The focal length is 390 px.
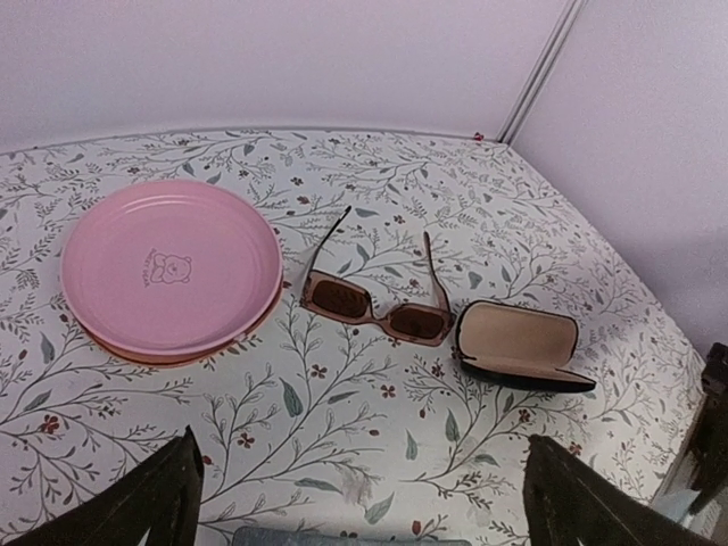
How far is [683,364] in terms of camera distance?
1.635 feet

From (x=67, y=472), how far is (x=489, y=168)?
0.782 metres

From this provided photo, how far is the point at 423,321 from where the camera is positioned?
0.354 metres

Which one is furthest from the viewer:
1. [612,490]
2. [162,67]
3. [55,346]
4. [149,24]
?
[162,67]

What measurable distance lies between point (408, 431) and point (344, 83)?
0.543m

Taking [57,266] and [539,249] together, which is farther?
[539,249]

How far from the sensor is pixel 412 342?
369mm

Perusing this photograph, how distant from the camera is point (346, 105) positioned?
2.097ft

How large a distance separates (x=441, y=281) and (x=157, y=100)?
462 mm

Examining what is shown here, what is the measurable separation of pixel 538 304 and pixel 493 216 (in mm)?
177

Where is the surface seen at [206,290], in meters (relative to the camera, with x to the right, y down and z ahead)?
(-0.134, 0.020, 0.318)

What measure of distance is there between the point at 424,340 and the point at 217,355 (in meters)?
0.192

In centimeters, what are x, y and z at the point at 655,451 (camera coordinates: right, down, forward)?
(37.3, 23.2, 35.4)

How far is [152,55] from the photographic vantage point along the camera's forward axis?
1.361 ft

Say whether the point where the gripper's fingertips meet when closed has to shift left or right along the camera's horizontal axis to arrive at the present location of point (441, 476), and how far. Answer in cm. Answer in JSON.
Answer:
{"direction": "right", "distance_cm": 6.6}

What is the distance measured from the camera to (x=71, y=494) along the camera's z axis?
0.593 ft

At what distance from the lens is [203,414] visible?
10.21 inches

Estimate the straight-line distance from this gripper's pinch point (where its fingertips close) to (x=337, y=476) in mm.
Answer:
195

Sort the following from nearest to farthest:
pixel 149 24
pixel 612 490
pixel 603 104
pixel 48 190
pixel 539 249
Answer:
pixel 612 490, pixel 48 190, pixel 149 24, pixel 539 249, pixel 603 104

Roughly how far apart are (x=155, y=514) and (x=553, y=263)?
604mm

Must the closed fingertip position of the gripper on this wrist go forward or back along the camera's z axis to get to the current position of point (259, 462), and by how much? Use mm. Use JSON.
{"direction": "forward", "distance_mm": 155}

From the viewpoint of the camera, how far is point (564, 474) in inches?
2.89

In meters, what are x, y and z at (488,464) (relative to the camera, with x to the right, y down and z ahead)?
(0.112, 0.173, 0.298)

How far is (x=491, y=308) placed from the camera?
0.368 metres

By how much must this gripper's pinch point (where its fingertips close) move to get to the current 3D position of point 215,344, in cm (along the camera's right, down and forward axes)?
(-10.5, 0.3, 16.8)

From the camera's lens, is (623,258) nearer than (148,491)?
No

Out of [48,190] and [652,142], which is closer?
[48,190]
